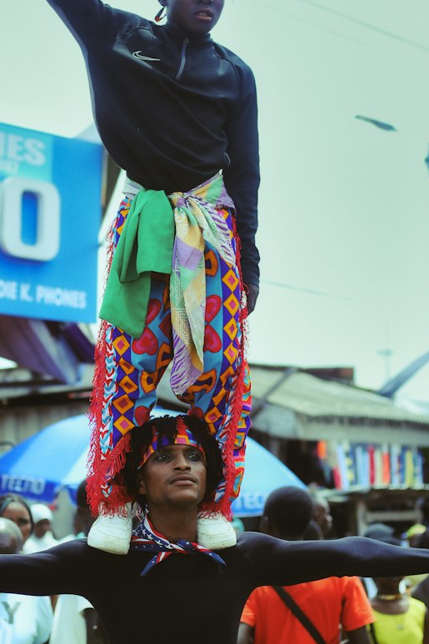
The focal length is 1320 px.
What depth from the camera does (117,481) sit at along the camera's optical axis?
4.29m

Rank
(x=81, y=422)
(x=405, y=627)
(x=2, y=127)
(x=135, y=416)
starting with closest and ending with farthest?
(x=135, y=416)
(x=405, y=627)
(x=81, y=422)
(x=2, y=127)

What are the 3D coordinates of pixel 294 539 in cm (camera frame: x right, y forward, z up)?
(41, 681, -111)

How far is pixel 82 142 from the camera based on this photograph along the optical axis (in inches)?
633

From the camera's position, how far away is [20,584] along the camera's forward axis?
400 centimetres

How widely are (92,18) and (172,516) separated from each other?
171 centimetres

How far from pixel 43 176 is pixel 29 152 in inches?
13.1

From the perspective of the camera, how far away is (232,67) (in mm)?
4711

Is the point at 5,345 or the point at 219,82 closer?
the point at 219,82

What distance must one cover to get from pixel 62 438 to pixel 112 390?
23.9 ft

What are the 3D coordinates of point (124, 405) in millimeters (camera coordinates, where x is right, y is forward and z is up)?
(-300, 4405, -277)

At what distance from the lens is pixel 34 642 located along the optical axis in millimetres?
7343

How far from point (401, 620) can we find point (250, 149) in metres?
4.50

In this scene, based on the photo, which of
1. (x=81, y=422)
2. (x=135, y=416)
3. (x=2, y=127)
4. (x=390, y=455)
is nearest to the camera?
(x=135, y=416)

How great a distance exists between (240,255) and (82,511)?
3926mm

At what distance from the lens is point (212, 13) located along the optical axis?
456cm

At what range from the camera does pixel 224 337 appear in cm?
442

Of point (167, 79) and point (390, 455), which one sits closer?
point (167, 79)

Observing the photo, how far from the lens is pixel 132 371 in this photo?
442cm

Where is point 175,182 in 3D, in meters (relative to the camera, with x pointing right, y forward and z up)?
(-0.13, 4.51, 0.48)

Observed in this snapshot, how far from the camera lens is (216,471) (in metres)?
4.36

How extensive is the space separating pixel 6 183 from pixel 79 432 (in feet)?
14.5

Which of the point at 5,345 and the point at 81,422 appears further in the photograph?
the point at 5,345
